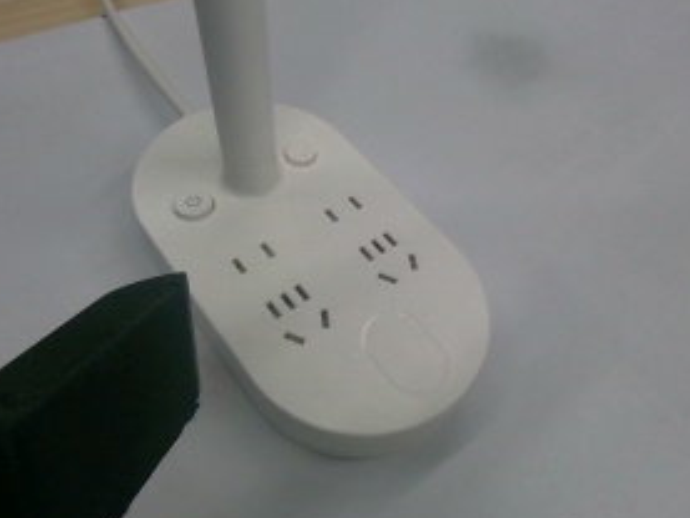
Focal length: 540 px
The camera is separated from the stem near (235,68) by 18.3 cm.
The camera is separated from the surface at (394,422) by 18.6 cm.
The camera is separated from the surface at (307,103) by 31.7 cm.
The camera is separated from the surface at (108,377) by 7.1 cm.
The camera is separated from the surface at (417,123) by 31.5 cm.
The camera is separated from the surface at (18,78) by 31.1 cm.
